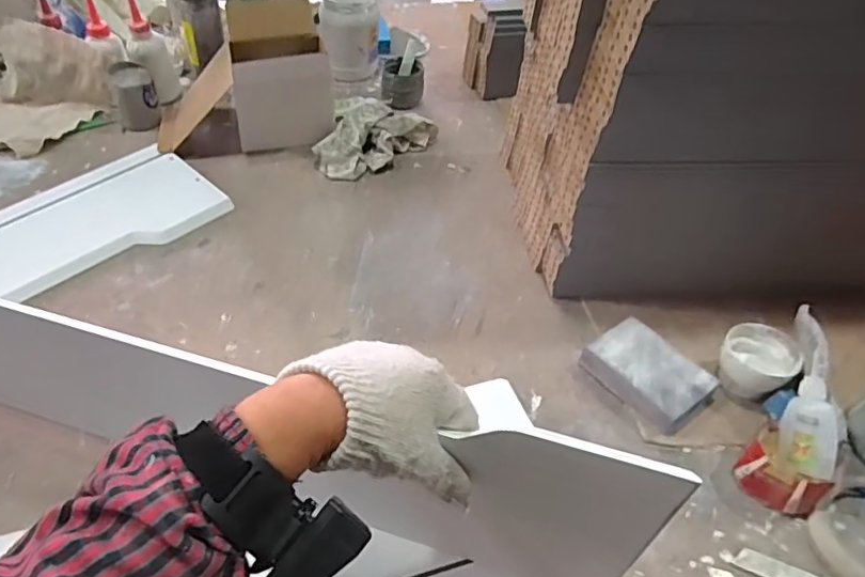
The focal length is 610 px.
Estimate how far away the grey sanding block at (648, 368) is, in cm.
56.4
